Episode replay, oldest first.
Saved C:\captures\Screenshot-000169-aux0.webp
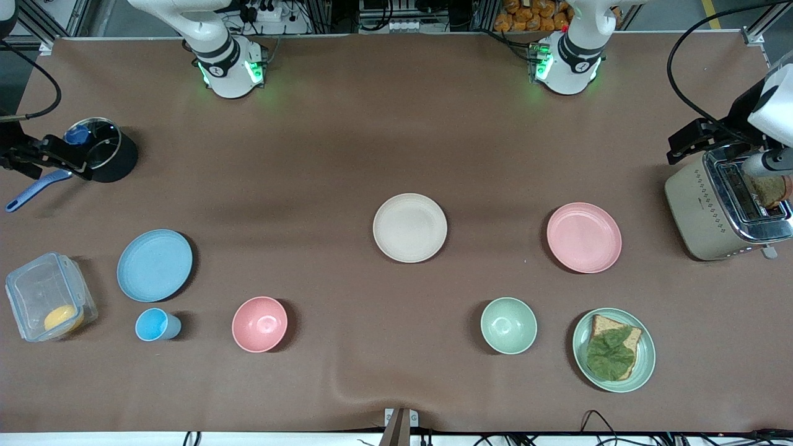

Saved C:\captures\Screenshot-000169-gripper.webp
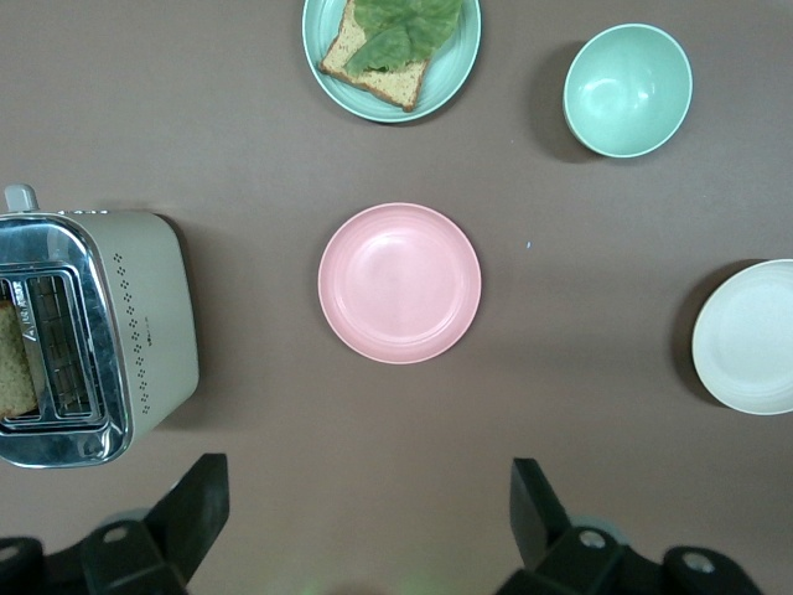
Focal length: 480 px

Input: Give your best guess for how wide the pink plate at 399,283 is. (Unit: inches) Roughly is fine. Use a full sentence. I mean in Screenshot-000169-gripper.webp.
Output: The breadth of the pink plate at 399,283 is about 8 inches.
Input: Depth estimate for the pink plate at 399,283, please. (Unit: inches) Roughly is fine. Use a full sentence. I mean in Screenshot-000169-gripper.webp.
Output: The photo places the pink plate at 399,283 at a depth of 24 inches.
